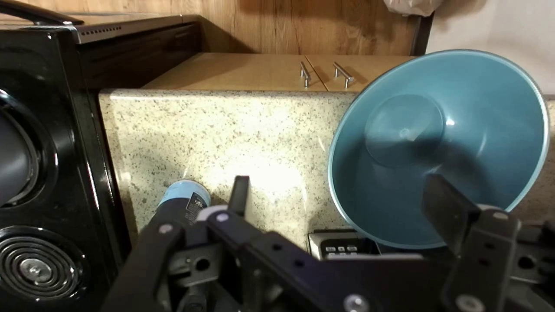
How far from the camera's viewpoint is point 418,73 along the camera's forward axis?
425 millimetres

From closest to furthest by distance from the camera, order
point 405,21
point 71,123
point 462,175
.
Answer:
point 71,123 → point 462,175 → point 405,21

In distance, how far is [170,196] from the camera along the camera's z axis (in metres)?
0.532

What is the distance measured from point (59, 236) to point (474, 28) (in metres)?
1.134

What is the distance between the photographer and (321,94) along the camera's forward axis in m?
0.524

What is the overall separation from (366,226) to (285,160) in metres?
0.176

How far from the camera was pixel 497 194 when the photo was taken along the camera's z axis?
0.471m

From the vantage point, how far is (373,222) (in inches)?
19.64

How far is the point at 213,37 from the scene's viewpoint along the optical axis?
125.7cm

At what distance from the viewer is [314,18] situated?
1.231m

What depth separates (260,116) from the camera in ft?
1.740

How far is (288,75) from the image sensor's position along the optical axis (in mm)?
835

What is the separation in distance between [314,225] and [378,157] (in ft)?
0.603

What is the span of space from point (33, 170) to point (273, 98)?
38.8 centimetres

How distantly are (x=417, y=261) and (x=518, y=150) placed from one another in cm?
46.3

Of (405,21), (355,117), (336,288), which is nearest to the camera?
(336,288)

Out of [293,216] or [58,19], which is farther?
[293,216]

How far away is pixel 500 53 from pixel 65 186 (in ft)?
3.359

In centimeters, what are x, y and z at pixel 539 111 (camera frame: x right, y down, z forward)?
(33.1, -5.8, 40.6)

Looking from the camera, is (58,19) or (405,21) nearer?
(58,19)

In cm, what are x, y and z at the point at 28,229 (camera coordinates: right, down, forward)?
(-43.0, 12.5, 54.5)

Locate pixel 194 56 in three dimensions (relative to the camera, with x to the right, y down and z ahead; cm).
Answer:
(-29.4, -34.6, 110.4)

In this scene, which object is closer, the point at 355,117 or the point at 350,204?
the point at 355,117
